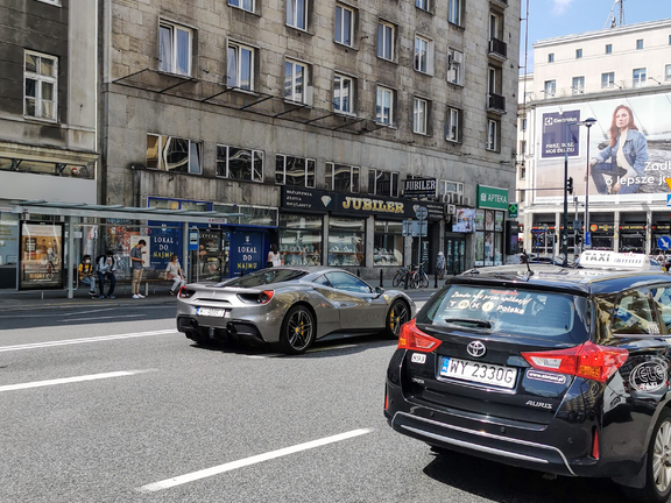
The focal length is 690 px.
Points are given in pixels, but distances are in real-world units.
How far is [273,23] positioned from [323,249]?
33.1ft

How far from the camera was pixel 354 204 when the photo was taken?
107ft

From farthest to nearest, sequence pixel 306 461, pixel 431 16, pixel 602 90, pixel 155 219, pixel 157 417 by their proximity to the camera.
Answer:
pixel 602 90 → pixel 431 16 → pixel 155 219 → pixel 157 417 → pixel 306 461

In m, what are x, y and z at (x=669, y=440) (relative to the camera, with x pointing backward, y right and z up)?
(-4.47, 2.17, -1.23)

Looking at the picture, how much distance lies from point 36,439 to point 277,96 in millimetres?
24935

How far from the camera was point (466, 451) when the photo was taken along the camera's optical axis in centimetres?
442

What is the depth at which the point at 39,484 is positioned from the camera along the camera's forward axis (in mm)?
4409

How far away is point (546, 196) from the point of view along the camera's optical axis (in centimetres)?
7922

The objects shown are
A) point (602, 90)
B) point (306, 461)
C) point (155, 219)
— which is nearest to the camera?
point (306, 461)

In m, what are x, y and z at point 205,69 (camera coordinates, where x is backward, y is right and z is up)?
(-26.34, -4.92, 6.91)

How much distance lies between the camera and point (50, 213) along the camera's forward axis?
18701 millimetres

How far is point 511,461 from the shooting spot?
4210mm

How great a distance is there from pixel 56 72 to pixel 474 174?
83.0 ft

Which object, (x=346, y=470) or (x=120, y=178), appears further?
(x=120, y=178)

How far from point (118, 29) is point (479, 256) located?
2566 cm

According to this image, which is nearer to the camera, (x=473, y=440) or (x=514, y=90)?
(x=473, y=440)

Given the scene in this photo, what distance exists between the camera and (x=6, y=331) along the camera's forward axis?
12.2 meters

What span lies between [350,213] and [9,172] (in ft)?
50.6

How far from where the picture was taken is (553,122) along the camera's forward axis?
76.8 meters

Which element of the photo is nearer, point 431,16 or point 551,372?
point 551,372

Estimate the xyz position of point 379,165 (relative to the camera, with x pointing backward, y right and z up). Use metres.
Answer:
(-34.45, 2.17, 4.26)

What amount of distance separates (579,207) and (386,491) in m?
75.6

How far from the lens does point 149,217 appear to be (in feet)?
68.9
